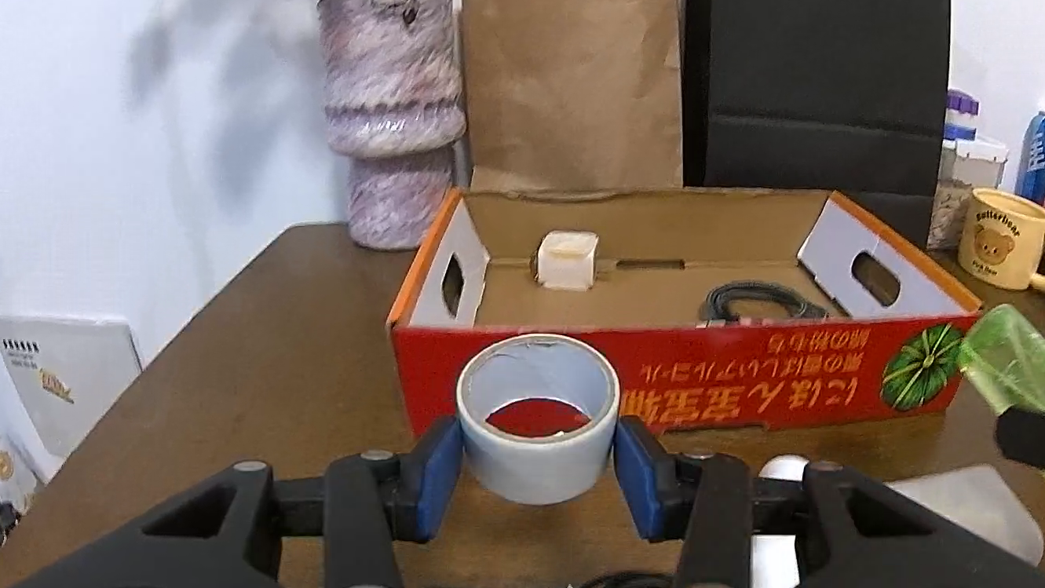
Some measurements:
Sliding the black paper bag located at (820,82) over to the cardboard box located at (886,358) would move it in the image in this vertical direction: down.
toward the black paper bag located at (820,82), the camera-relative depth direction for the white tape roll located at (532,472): farther
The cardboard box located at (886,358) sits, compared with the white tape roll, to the right in the photo.
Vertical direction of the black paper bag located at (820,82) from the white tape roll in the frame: up
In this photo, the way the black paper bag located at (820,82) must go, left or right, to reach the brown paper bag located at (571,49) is left.
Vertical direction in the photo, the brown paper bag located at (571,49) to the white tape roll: down.
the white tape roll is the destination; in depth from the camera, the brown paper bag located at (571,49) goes closer
